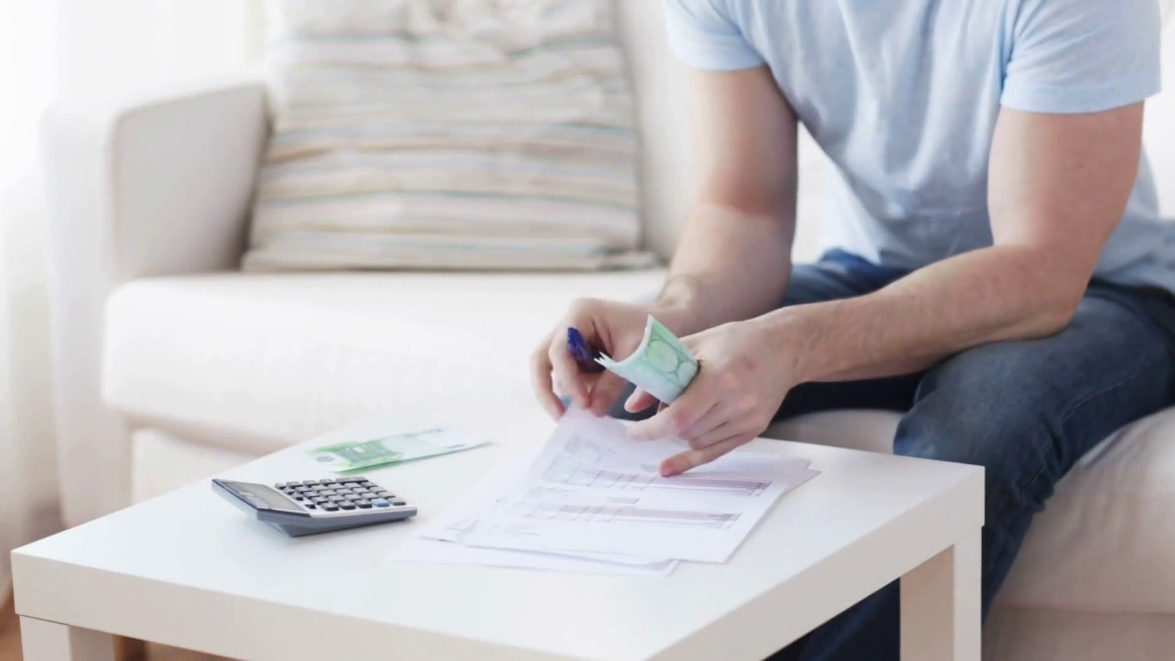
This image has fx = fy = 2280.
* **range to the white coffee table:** 5.1 ft
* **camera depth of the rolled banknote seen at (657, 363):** 5.7 ft
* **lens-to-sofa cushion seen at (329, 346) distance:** 8.4 ft
